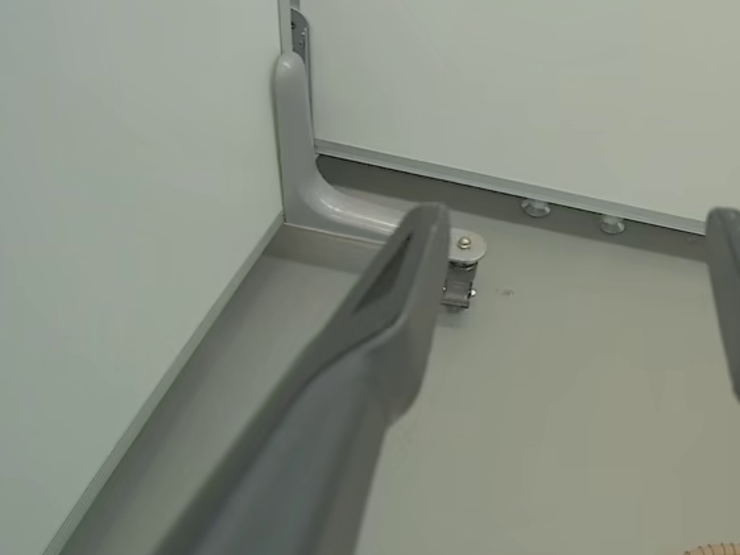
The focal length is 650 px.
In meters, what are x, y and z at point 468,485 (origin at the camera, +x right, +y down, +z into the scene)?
(0.080, 0.168, 0.541)

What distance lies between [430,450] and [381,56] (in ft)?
1.226

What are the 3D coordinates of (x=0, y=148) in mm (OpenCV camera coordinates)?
(-153, -56, 316)

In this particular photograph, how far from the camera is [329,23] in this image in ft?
2.081

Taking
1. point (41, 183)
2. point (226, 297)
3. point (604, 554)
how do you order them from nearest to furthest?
point (41, 183) → point (604, 554) → point (226, 297)

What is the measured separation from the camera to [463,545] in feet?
1.675

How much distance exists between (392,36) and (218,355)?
0.332 m

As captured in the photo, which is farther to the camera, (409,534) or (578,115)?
(578,115)

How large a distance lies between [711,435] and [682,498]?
0.249 ft

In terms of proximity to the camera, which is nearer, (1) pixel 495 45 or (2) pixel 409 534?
(2) pixel 409 534

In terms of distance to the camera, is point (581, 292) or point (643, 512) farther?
point (581, 292)

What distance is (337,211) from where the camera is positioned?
24.80 inches

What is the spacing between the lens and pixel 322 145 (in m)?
0.742

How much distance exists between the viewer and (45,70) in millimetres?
325

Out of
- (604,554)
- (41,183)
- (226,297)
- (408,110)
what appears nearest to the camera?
(41,183)

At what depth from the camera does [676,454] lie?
0.549 meters

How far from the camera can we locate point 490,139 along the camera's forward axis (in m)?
0.673

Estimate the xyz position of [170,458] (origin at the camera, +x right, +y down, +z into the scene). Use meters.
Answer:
(-0.144, 0.134, 0.566)

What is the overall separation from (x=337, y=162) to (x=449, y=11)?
10.16 inches

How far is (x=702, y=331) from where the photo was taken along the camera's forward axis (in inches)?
25.34

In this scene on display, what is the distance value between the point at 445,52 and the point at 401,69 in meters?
0.051

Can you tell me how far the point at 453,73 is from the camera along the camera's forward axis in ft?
2.074

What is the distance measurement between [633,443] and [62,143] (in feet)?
1.576
